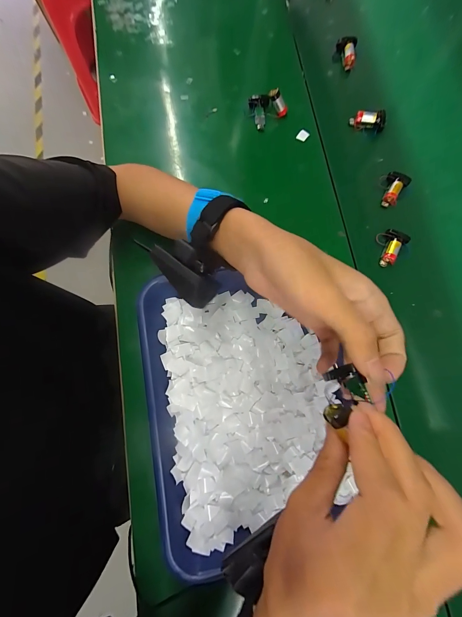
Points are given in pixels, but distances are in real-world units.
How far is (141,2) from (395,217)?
1.888 feet

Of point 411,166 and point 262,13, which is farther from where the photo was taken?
point 262,13

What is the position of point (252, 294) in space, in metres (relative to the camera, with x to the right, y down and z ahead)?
(0.029, -0.019, 0.370)

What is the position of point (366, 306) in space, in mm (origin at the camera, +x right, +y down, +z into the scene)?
(93, -1, 186)

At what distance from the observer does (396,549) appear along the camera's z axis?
4.60 inches

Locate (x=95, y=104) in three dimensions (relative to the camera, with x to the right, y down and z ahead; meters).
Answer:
(-0.610, -0.919, 1.227)

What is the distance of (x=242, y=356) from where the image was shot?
34.9 cm

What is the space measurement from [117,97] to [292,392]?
525 millimetres

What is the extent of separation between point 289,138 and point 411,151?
19.2 cm

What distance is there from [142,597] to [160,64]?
74.6 centimetres

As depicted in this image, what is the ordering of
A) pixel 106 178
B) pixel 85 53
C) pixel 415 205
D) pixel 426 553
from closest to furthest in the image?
pixel 426 553 < pixel 106 178 < pixel 415 205 < pixel 85 53

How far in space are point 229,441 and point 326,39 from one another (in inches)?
26.65

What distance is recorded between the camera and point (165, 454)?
30.8 cm

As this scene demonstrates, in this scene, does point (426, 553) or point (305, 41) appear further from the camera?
point (305, 41)

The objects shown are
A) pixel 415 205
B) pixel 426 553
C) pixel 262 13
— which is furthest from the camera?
pixel 262 13

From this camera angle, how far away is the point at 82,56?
110.0 cm

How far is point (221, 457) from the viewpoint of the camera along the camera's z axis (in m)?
0.32

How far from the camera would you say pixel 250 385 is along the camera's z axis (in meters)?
0.34

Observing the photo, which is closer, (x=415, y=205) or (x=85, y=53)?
(x=415, y=205)

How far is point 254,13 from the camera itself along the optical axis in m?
0.48

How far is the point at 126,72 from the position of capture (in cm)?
45.4

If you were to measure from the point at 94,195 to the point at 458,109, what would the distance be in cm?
59.4

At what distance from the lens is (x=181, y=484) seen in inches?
12.34
